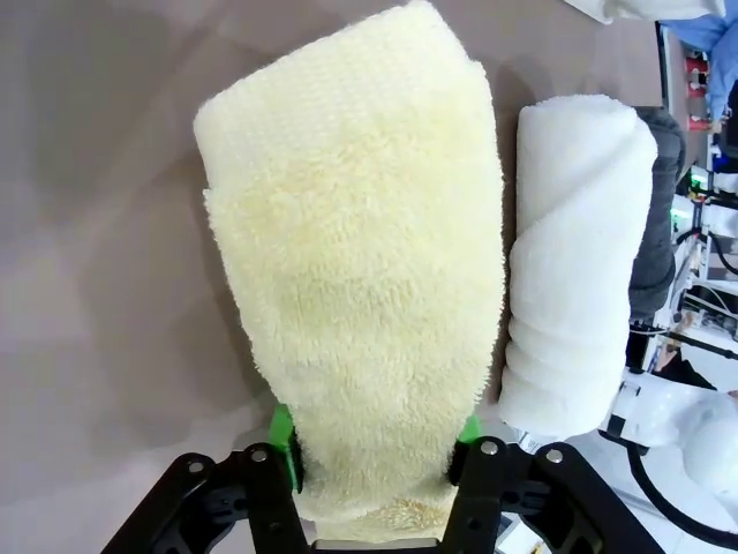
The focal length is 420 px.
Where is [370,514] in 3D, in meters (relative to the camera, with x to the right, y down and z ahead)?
(0.001, 0.074, 0.121)

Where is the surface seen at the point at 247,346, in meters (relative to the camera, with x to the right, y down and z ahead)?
(-0.043, 0.023, 0.144)

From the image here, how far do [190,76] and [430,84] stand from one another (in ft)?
0.254

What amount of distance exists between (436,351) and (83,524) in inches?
5.54

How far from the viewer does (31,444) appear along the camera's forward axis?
0.312 feet

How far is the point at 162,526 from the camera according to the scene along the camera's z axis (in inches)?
2.90

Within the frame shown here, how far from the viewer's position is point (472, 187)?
89 millimetres

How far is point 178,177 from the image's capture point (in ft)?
0.378

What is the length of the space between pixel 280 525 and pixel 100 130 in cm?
11.2

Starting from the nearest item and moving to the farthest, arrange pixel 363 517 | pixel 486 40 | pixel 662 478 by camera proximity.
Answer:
pixel 363 517, pixel 486 40, pixel 662 478

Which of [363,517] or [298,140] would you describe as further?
[363,517]

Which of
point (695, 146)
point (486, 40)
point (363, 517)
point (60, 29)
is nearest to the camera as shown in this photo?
point (60, 29)

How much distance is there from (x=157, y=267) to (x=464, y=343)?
92 millimetres

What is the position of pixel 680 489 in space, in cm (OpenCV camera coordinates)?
(211.2, 139.2, 199.8)

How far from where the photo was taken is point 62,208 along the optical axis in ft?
0.308

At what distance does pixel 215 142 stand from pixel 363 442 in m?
0.086

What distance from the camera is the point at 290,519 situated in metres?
0.080

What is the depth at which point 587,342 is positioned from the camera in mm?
213

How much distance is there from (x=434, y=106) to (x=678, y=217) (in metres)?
1.667

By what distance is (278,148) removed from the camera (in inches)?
3.27

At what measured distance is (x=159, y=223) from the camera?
0.115 meters

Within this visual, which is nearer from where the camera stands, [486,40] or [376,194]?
[376,194]

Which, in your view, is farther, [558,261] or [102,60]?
[558,261]
